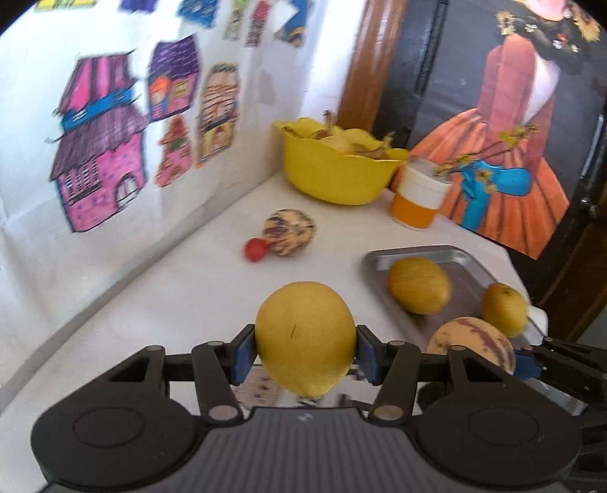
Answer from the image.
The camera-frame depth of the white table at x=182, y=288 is 22.4 cm.
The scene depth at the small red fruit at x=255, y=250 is 27.3 cm.
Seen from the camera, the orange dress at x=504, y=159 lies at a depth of 61.4 cm.
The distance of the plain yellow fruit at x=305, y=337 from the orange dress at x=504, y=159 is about 82.1 cm.
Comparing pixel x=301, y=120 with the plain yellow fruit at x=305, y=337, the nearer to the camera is the plain yellow fruit at x=305, y=337.
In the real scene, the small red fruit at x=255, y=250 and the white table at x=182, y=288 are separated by 8.2 cm, point to point.
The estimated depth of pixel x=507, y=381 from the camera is 6.2 cm.
